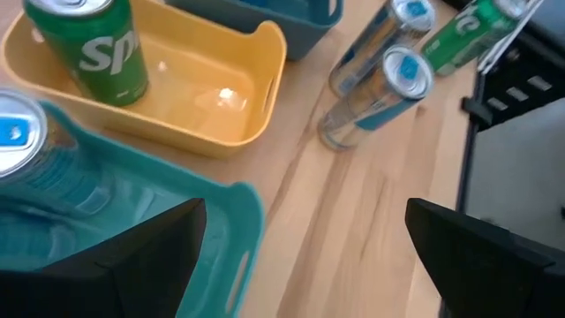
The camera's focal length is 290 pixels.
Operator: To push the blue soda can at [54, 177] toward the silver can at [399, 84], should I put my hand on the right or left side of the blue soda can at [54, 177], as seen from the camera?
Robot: left
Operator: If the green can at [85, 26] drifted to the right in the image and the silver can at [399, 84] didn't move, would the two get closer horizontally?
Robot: yes
